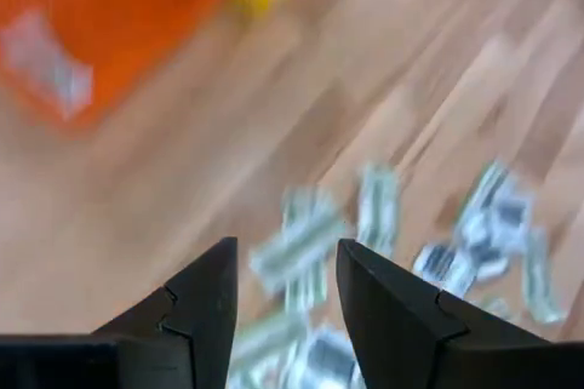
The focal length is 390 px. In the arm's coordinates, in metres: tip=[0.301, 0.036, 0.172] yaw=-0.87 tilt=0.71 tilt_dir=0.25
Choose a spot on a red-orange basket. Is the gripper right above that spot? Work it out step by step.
Red-orange basket: pixel (115, 17)
Spot straight below the gripper: (178, 286)
Offset right in the image ≈ -0.057 m
Offset up in the image ≈ 0.182 m
Image right, in the arm's axes = (cos(yaw), sin(yaw)) = (cos(-0.87), sin(-0.87)) = (0.645, -0.764)
Image up, in the arm's axes = (-sin(yaw), cos(yaw)) = (0.764, 0.645)
Move = offset right × image right + offset up × image up = -0.057 × (0.645, -0.764) + 0.182 × (0.764, 0.645) = (0.102, 0.161) m
New position = tip + move = (0.301, 0.036) + (0.102, 0.161) = (0.403, 0.197) m
Distance to move = √(0.102² + 0.161²) = 0.191 m
Lined up (within 0.02 m)? 0.191 ≥ 0.02, so no
